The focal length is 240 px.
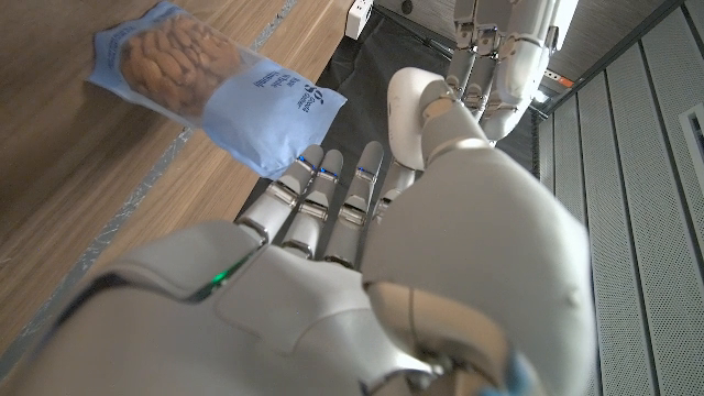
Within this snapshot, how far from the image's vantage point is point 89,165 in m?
0.212

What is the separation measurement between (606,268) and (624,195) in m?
0.398

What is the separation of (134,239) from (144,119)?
0.134 m

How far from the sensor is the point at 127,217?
268 millimetres

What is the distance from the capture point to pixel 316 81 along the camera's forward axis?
0.759m

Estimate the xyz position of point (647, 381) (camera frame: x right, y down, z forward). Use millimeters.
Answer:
(1188, 660, 999)

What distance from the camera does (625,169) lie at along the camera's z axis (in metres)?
1.393

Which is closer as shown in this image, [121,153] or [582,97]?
[121,153]

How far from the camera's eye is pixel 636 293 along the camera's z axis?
1138 millimetres

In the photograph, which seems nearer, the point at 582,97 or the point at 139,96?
the point at 139,96

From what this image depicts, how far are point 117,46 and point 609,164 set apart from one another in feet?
7.131

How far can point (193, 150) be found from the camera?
327 mm

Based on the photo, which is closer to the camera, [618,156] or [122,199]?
[122,199]

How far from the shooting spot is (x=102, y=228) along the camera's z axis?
0.803 ft

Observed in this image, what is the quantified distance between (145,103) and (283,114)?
103mm

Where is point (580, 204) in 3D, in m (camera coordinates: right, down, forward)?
(1.446, -0.014, 1.578)

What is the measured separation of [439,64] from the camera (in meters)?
0.984

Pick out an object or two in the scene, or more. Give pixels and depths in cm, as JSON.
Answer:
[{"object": "wooden worktop", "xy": [66, 188], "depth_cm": 20.1}, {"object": "light blue food bag", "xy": [220, 81], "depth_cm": 20.2}]
